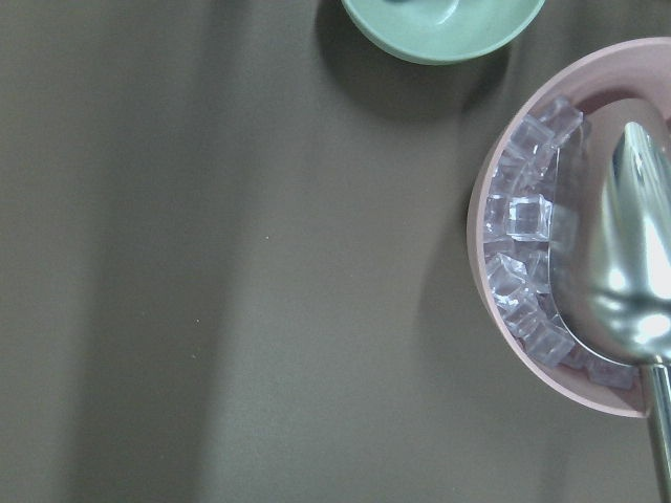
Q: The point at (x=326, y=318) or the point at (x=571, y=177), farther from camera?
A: The point at (x=326, y=318) is the more distant one.
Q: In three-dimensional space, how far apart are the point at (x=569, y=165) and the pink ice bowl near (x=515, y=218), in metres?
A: 0.046 metres or so.
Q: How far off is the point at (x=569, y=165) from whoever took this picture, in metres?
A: Roughly 0.289 metres from the viewpoint.
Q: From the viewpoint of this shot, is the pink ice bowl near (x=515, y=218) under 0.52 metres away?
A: yes
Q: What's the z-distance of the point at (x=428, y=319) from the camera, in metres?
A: 0.346 metres.
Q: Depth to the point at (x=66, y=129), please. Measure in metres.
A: Looks like 0.325 metres.
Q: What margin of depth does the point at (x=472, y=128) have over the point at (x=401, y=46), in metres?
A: Roughly 0.054 metres farther from the camera.
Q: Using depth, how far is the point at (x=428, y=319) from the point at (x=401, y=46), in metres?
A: Estimated: 0.182 metres.
